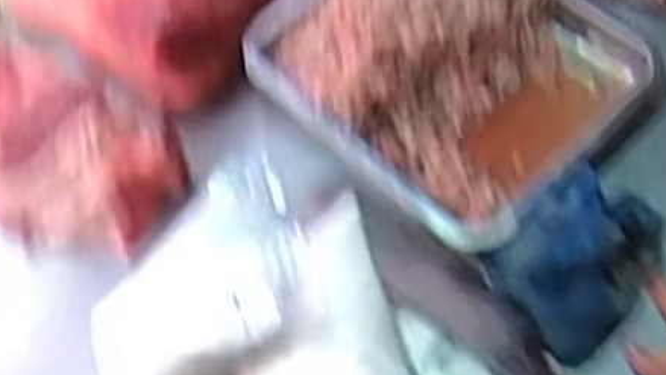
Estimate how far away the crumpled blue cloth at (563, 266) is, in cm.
79.5
